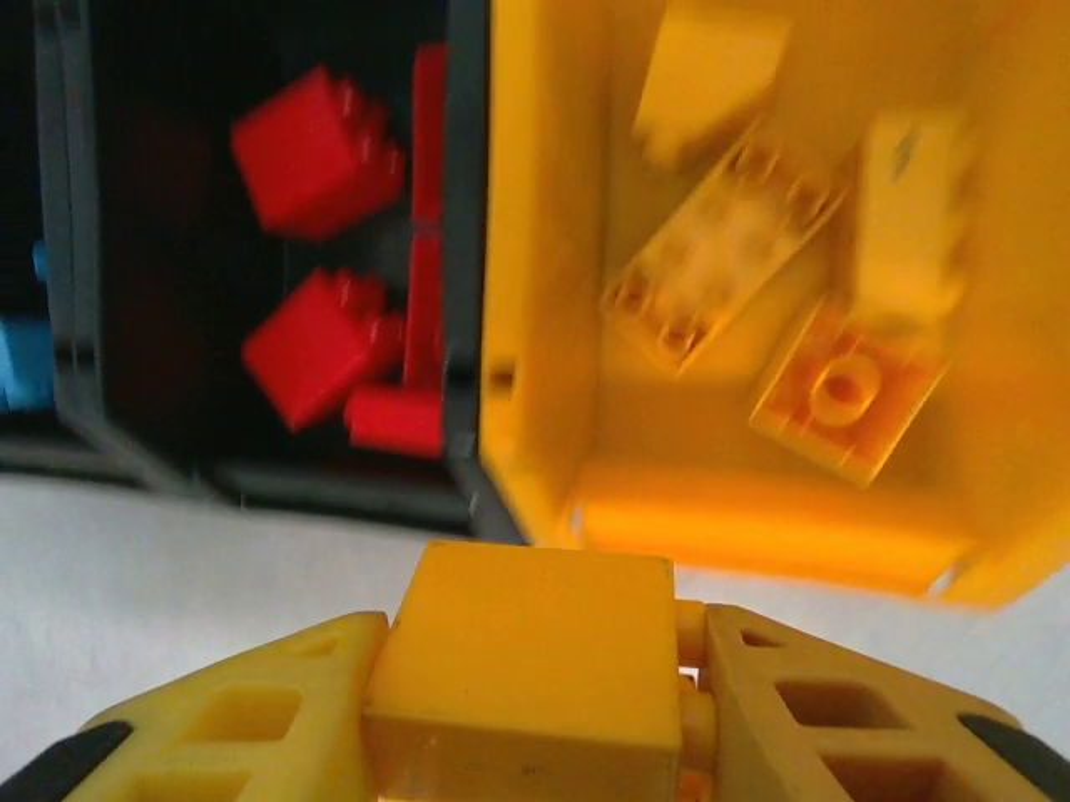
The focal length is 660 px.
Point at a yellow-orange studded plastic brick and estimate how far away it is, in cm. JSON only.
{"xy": [766, 196], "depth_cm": 17.6}
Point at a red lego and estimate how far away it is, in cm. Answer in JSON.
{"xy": [321, 166], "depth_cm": 20.0}
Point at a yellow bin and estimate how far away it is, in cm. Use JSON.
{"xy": [614, 455], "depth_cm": 21.2}
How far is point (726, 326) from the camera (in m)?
0.199
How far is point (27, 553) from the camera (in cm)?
30.8
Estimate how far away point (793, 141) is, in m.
0.189
